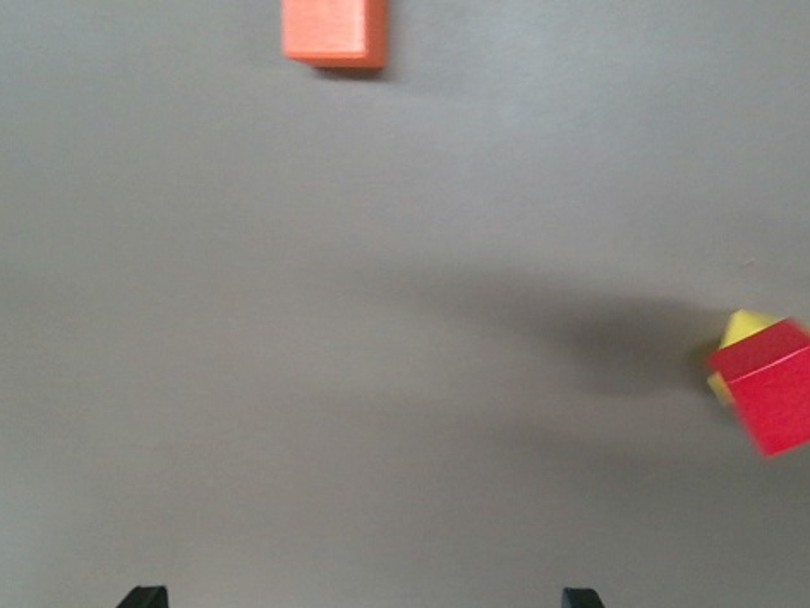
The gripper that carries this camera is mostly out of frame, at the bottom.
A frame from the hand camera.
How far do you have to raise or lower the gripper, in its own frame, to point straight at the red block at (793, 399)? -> 0.023m up.
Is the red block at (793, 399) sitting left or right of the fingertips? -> Right.
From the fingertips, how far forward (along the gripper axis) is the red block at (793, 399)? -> 0.172m.
